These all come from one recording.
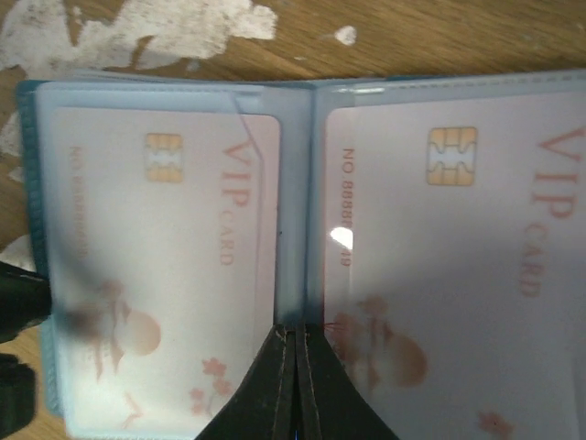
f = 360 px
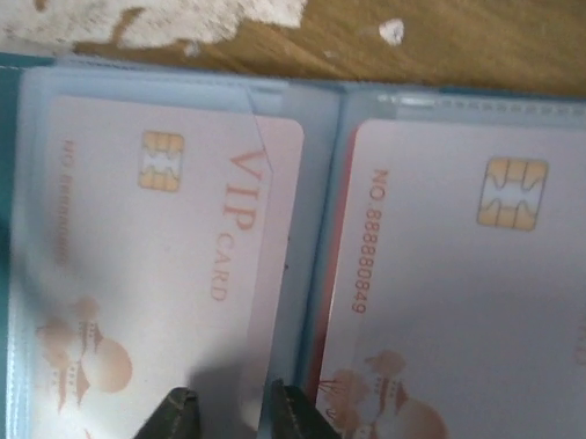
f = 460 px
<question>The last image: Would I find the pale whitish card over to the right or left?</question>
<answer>left</answer>
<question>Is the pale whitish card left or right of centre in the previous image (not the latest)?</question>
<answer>left</answer>
